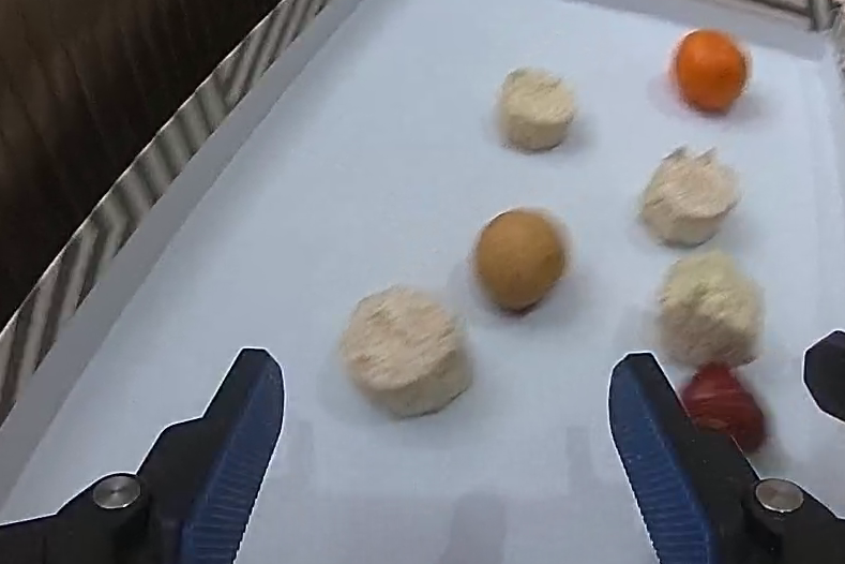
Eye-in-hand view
For the brown round fruit located at (x=519, y=250), the width is 3cm.
Relative to the camera, the brown round fruit located at (x=519, y=250) sits at a depth of 17cm.
The camera is separated from the smaller orange fruit located at (x=710, y=67) by 23cm.
